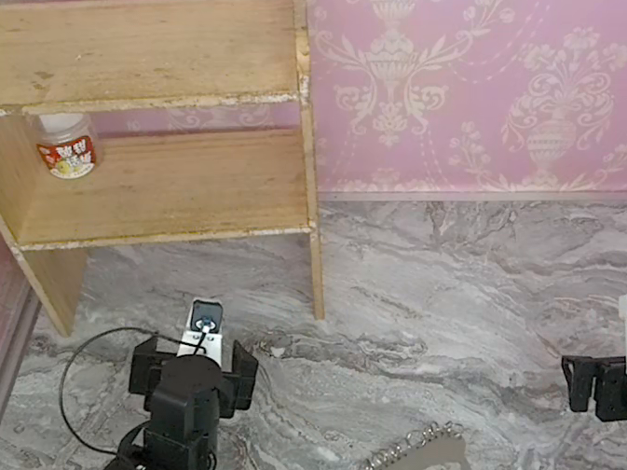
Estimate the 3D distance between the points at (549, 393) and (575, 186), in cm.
44.6
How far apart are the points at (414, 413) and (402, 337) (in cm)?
12.9
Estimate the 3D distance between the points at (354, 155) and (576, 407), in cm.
60.0
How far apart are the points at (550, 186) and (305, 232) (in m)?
0.561
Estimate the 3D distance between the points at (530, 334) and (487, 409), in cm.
15.2
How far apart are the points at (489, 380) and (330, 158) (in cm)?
47.4
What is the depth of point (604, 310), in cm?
108.1
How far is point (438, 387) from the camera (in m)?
0.992
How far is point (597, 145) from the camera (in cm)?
118.6
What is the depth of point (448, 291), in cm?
110.4
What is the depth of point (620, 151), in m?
1.205
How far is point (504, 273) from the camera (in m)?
1.129
